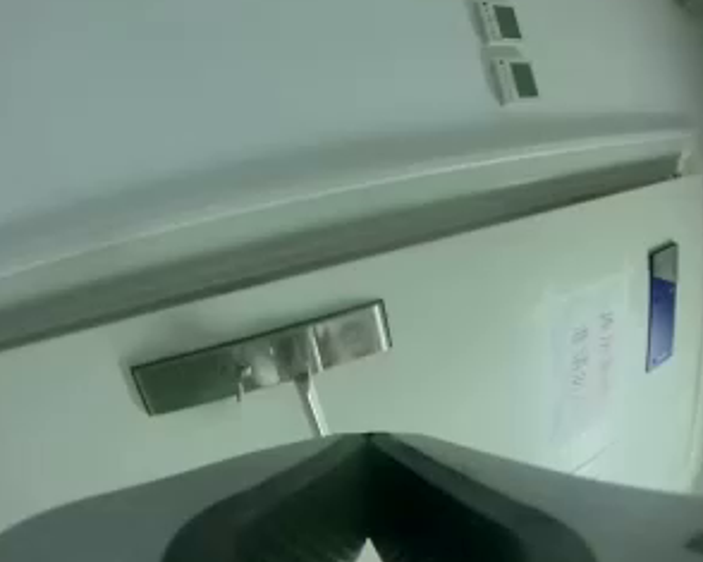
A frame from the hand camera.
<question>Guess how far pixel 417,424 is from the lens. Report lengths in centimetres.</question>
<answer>That's 55.1 centimetres.</answer>
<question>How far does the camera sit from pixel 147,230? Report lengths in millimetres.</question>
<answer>Roughly 441 millimetres.</answer>
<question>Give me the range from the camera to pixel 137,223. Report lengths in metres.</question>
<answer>It's about 0.442 metres away.</answer>
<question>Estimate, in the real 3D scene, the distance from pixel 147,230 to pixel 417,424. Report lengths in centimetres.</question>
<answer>Just about 49.0 centimetres.</answer>
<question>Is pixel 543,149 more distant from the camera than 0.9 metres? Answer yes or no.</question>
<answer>no</answer>
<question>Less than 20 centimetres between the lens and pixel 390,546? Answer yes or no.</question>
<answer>yes</answer>
